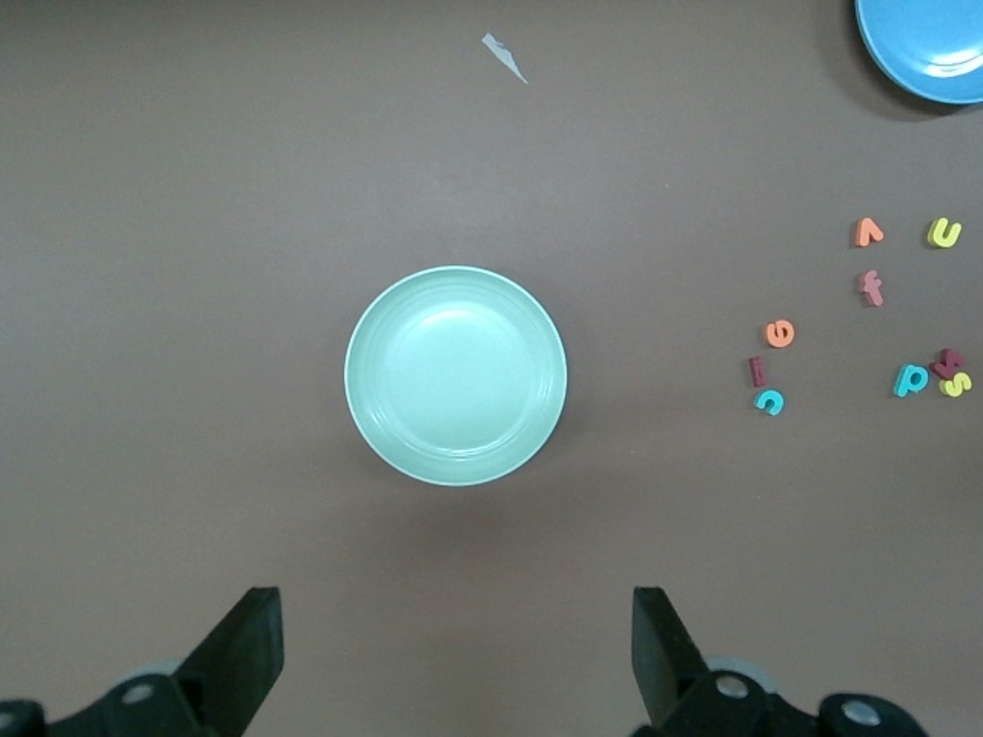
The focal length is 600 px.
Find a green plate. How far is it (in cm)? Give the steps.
Location: (455, 376)
Edge pixels: (344, 376), (567, 376)
Span in the image = 567 − 344 = 223 px
Actual span ≈ 19.9 cm
Distance from the camera = focal length × actual span / span in the image = 600 × 19.9 / 223 = 53.5 cm
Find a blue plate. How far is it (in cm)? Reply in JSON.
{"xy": [928, 46], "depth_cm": 52.5}
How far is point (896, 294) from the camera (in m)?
0.56
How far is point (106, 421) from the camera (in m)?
0.55
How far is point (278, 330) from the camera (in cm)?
54.7
